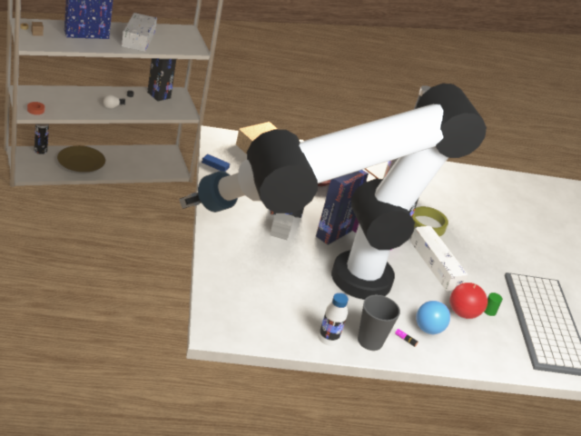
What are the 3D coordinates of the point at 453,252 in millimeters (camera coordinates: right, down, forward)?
(384, 80, 2218)

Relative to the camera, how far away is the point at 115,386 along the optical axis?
115.30 inches

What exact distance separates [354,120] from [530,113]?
106.5 cm

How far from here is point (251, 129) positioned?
2.388m

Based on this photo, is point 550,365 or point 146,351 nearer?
point 550,365

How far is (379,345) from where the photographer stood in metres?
1.883

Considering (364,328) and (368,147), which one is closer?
(368,147)

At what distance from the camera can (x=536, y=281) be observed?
2.162 meters

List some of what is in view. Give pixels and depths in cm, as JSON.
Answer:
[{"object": "cube", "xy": [281, 225], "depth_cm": 210.6}, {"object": "box", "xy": [339, 207], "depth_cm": 208.4}]

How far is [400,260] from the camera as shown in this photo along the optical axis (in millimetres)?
2151

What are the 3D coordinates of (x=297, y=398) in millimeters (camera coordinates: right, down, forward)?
(22, 581, 3041)

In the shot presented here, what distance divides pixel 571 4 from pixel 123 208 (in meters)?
3.540

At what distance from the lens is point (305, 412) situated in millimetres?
2998

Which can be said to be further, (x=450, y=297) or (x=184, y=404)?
(x=184, y=404)

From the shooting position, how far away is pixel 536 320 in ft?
6.722

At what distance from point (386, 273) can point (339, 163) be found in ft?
1.473

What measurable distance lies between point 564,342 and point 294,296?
584 millimetres

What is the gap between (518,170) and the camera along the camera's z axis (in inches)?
177.69
